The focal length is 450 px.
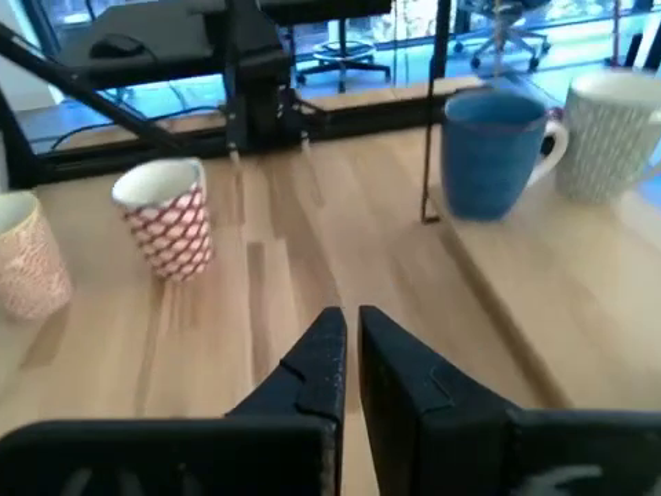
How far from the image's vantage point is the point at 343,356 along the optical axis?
0.078m

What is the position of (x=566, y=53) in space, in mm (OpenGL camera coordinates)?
(1704, 1410, -3291)

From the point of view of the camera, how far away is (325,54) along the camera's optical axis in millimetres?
3505

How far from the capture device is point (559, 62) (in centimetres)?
316.4

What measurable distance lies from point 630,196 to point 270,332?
14.75 inches

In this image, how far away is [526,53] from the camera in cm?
339.3

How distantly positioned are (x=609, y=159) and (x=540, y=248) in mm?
100

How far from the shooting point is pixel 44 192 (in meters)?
0.631

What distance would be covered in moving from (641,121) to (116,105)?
607mm

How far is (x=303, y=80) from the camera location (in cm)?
338.3

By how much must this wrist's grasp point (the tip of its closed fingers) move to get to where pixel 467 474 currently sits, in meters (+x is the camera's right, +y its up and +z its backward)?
(0.009, -0.006, 0.061)

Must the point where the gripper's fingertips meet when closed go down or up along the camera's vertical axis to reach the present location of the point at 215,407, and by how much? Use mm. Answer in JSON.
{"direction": "down", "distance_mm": 108}

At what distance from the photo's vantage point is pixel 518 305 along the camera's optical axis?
1.167ft

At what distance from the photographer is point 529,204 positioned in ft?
1.483

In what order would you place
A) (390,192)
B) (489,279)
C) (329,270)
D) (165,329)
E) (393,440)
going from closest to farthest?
(393,440), (489,279), (165,329), (329,270), (390,192)

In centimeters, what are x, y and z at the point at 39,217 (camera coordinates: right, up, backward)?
(-27.0, 2.9, -40.0)

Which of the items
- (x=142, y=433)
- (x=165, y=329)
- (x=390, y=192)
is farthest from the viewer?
(x=390, y=192)

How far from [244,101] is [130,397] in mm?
432

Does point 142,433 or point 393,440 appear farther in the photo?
point 393,440

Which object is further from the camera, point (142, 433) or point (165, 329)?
point (165, 329)

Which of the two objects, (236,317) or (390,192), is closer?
(236,317)

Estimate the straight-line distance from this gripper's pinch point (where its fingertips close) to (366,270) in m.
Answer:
0.353

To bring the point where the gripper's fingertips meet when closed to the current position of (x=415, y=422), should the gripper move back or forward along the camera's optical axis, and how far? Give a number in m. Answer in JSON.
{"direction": "back", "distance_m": 0.046}

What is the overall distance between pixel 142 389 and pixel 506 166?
1.175ft

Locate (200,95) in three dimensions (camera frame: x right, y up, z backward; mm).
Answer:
(-263, 308, -890)

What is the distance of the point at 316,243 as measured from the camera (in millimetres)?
503
